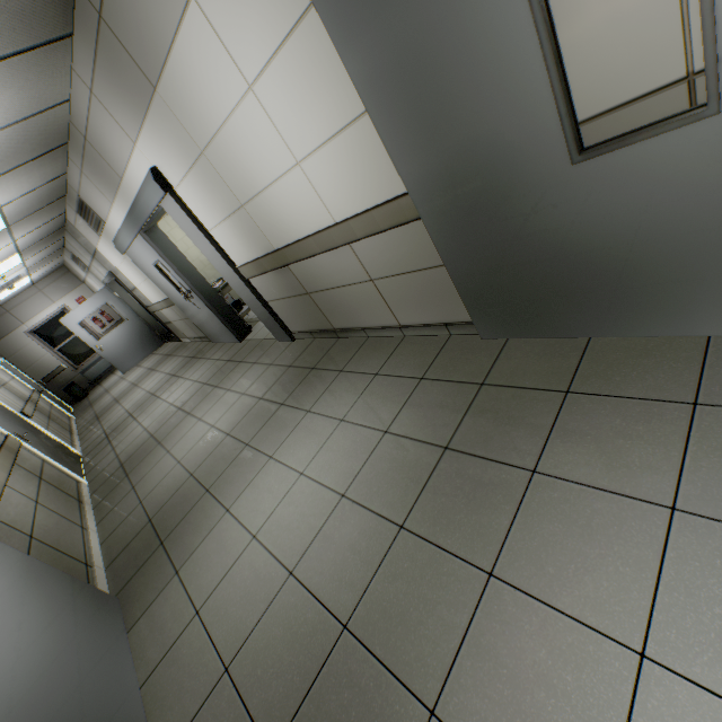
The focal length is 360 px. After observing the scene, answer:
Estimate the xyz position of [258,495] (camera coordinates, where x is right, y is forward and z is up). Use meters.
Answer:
(-0.77, 2.71, -1.01)

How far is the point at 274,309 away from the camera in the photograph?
4.54 m

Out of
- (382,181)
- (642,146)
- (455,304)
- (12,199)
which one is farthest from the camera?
(12,199)

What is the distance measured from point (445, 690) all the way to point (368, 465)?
1.18 meters

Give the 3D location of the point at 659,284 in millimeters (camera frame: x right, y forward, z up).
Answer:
(1377, 1666, 351)

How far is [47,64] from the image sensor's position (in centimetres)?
300

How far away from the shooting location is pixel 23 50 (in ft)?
8.89

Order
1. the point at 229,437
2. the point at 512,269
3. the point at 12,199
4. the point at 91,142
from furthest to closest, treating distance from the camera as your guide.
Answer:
the point at 12,199 > the point at 91,142 > the point at 229,437 > the point at 512,269

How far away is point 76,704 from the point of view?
1.62 meters

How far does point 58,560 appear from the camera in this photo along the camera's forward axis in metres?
2.79

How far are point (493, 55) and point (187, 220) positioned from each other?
3.53 metres

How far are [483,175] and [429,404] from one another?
1375 millimetres

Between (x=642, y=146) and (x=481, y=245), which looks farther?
(x=481, y=245)

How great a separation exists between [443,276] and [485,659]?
6.73ft

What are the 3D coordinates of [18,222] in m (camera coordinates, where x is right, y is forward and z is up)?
(-5.36, 5.65, 2.16)

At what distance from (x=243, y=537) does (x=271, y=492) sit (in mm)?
339

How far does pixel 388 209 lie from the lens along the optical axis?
7.52 ft

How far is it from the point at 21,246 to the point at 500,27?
8.87 metres

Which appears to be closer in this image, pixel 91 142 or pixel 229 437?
pixel 229 437

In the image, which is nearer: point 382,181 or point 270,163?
point 382,181

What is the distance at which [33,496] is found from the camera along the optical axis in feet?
11.4

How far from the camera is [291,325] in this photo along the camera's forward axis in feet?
15.1

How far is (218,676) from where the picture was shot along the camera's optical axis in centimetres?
180
